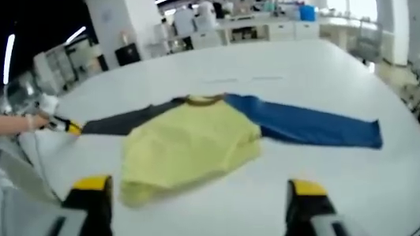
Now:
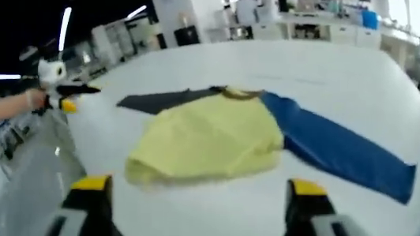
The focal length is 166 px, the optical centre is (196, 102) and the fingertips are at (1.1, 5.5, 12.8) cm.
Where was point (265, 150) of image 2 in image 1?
[247, 141]
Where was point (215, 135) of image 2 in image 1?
[195, 141]
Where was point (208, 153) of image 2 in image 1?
[196, 158]
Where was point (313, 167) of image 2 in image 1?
[292, 144]
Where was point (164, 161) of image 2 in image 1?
[158, 175]
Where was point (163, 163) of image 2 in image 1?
[158, 178]
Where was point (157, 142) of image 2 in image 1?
[142, 160]
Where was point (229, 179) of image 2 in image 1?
[224, 175]
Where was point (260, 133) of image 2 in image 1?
[237, 130]
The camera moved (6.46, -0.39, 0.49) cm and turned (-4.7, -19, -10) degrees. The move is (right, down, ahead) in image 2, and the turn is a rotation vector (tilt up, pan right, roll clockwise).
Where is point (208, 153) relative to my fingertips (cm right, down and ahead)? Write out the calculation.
In image 1: (196, 158)
Lens distortion: small
Corrected for the turn = (196, 158) rotated by (4.7, 19, 10) degrees = (243, 149)
Shift in x = 243 - 208 = 35 px
Pixels from centre = 243 - 196 = 47 px
Depth = (focal length × move right - pixels from centre × move ahead) / shift = (166 × 6.46 - 47 × 0.49) / 35 = (1072.36 - 23.03) / 35 = 1049.33 / 35 = 30.0 cm
Right of the camera ≈ 2.2 cm
Down from the camera ≈ 9.5 cm
Offset = (right, down, depth) - fingertips = (2.2, 9.5, 30.0) - (1.1, 5.5, 12.8) = (1.1, 4.0, 17.2) cm
Would the fingertips close on that exact spot? no
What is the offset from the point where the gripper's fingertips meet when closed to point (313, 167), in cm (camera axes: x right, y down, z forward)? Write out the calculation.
In image 1: (292, 144)
Lens distortion: too large to triangulate
Depth by eye ≈ 20.7 cm
Right of the camera ≈ 19.0 cm
Down from the camera ≈ 10.6 cm
Offset = (right, down, depth) - fingertips = (19.0, 10.6, 20.7) - (1.1, 5.5, 12.8) = (17.9, 5.1, 7.9) cm
Would the fingertips close on that exact spot? no
